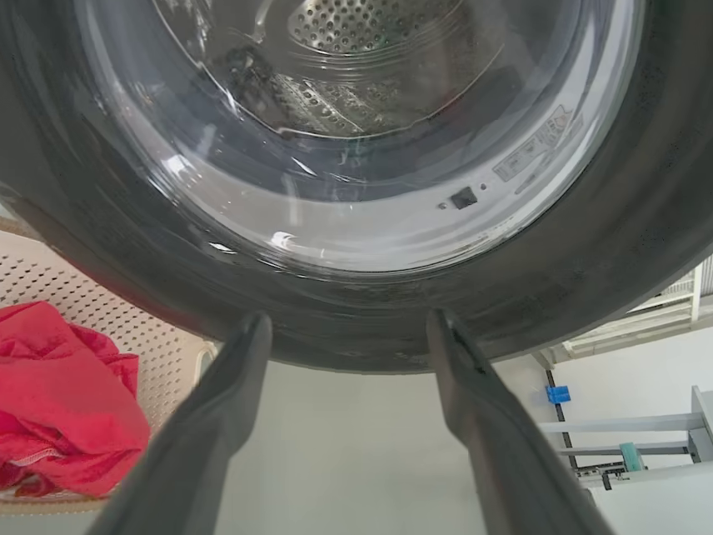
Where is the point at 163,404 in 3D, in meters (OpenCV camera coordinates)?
(-0.207, 0.147, 0.441)

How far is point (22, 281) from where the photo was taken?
365 mm

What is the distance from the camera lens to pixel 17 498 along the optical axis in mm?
300

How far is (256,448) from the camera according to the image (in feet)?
2.00

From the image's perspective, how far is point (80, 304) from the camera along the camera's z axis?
0.41 m

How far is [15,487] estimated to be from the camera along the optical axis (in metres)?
0.31

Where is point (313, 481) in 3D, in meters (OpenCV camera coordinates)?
(-0.070, 0.350, 0.676)

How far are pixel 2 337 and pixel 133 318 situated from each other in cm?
12.0

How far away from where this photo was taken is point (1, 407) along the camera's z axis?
0.967ft

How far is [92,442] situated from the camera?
0.31 m

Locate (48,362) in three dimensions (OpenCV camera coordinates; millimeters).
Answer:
(-251, 78, 330)

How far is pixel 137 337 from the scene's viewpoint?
0.46 metres

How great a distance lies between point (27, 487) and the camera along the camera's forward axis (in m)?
0.31
